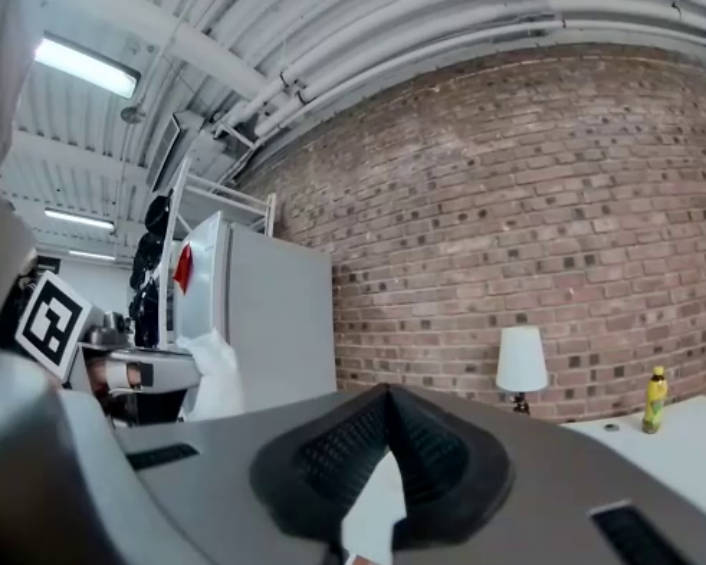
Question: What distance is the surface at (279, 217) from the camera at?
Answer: ~58.1 in.

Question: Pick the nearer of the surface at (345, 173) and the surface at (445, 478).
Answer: The surface at (445, 478).

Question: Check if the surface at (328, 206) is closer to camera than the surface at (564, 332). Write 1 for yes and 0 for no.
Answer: 0

